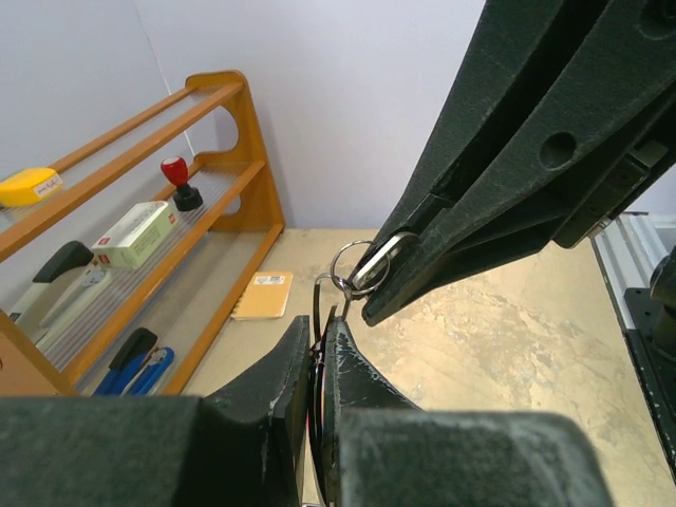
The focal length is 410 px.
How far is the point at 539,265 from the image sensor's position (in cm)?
63.5

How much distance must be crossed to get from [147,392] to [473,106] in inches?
22.04

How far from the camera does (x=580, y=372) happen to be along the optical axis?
480 millimetres

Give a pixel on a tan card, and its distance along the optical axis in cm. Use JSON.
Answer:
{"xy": [265, 295], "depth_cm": 66.3}

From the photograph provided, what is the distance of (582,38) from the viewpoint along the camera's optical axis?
0.104m

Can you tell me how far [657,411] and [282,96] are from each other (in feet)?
2.264

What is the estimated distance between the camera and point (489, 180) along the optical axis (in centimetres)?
11.5

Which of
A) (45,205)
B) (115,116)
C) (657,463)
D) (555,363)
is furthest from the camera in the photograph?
(115,116)

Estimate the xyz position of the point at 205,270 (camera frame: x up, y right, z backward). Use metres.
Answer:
(-0.025, -0.253, -0.754)

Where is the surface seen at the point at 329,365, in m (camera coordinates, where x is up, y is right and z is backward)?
(-0.026, -0.003, -0.098)

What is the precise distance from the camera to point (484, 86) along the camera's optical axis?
0.369 feet

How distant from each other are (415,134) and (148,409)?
0.712 meters

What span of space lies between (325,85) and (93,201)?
40.4cm

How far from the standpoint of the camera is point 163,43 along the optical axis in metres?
0.715

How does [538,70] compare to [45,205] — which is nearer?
[538,70]

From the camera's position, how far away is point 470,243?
135 mm

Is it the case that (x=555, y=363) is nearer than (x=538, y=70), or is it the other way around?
(x=538, y=70)

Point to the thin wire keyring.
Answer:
(316,300)

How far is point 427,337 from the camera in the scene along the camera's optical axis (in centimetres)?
55.6
